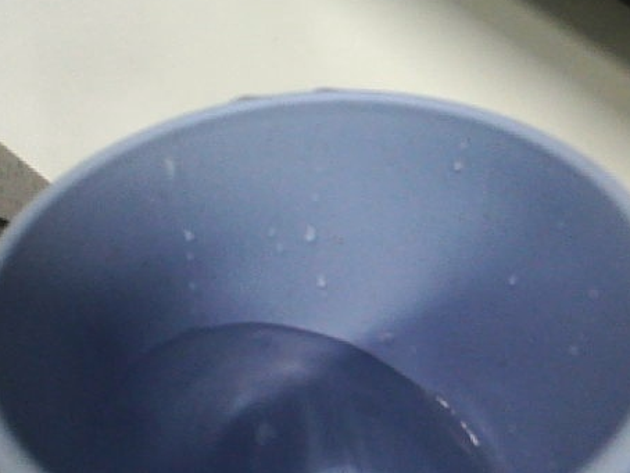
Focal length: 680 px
**Question:** How far does the spot at pixel x=36, y=3 lie from the point of view of this shot, in inches? Number only.
**Answer:** 17.9

**Question:** Give me the range from the camera to the spot at pixel x=407, y=411. Use inches. Number only.
**Answer:** 5.3

**Question:** At what distance from the camera does the spot at pixel x=283, y=15 appear, in inches? Number only.
**Answer:** 15.0

**Question:** Depth to the spot at pixel x=206, y=273, please. Use inches. Number only.
**Answer:** 4.9

**Question:** What distance is the spot at pixel x=194, y=336 from the camera at, in inches? Number only.
**Answer:** 4.8

**Question:** What's the depth to the spot at pixel x=164, y=315, in inches? Number only.
**Answer:** 4.6

